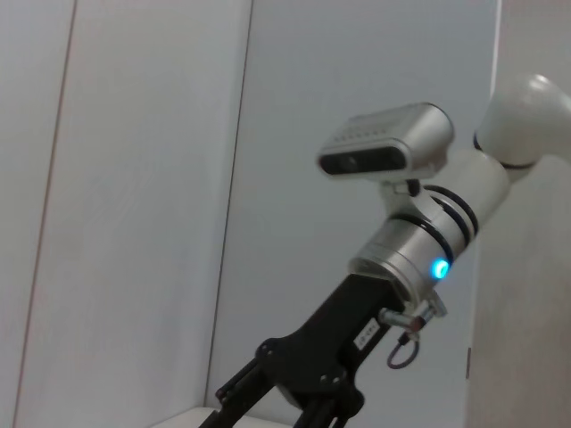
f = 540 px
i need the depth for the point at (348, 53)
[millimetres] 813 mm
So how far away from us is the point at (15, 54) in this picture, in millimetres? 466 mm
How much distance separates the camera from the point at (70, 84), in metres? 0.528 m
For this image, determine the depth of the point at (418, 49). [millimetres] 779 mm
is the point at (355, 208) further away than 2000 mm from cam Nope
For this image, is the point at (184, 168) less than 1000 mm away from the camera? Yep
